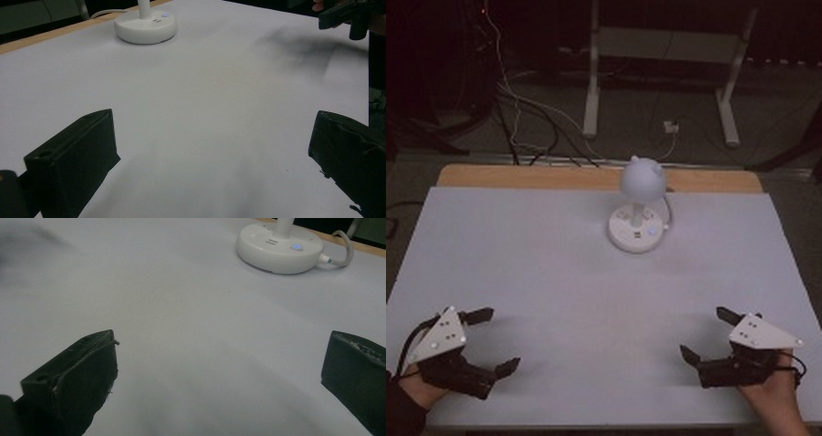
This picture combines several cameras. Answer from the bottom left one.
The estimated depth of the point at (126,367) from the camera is 17.1 cm.
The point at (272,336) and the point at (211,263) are 14.7 cm apart.
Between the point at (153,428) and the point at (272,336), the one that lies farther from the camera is the point at (272,336).
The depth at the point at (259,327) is 20.6 cm.
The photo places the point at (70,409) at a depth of 6.1 cm.
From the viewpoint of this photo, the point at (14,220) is 38.6 cm away.
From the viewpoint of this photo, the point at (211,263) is 29.5 cm away.
